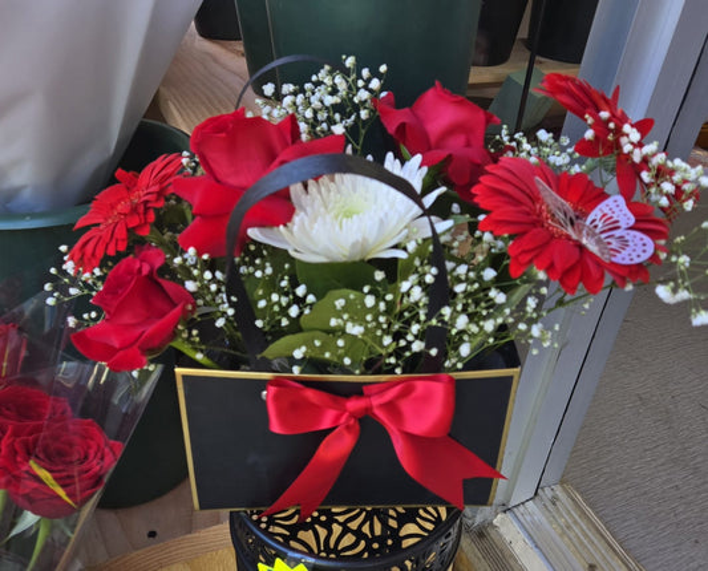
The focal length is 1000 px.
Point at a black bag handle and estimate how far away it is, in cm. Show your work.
Location: (303, 175)
Edge pixels: (234, 210), (446, 292)
Apparent size = sqrt((446 - 234)^2 + (292 - 210)^2) = 227 px
True size: about 12.2 cm
Distance from the camera = focal length * true size / apparent size = 1000 * 12.2 / 227 = 53.7 cm
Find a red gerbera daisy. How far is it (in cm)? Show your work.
Location: (549, 230)
Edge pixels: (477, 185), (647, 272)
Apparent size = sqrt((647 - 477)^2 + (272 - 185)^2) = 191 px
True size: about 10.2 cm
Distance from the camera = focal length * true size / apparent size = 1000 * 10.2 / 191 = 53.4 cm
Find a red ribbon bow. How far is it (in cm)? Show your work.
Location: (401, 422)
Edge pixels: (271, 430), (502, 476)
Apparent size = sqrt((502 - 271)^2 + (476 - 430)^2) = 236 px
True size: about 14.4 cm
Distance from the camera = focal length * true size / apparent size = 1000 * 14.4 / 236 = 61.0 cm
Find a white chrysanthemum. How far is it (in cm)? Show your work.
Location: (352, 217)
Edge pixels: (254, 238), (442, 190)
Apparent size = sqrt((442 - 254)^2 + (238 - 190)^2) = 194 px
True size: about 10.9 cm
Distance from the camera = focal length * true size / apparent size = 1000 * 10.9 / 194 = 56.2 cm
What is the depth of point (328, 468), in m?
0.633
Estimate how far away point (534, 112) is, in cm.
83.2
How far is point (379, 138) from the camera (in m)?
0.796
